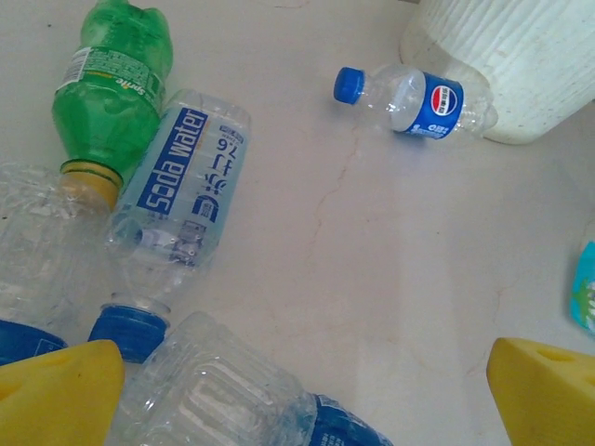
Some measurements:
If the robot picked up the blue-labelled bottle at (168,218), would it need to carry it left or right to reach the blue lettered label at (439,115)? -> right
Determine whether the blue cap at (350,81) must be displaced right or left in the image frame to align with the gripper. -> left
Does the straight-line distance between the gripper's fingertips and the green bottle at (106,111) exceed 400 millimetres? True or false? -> false
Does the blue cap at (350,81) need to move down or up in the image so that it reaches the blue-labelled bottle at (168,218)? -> down
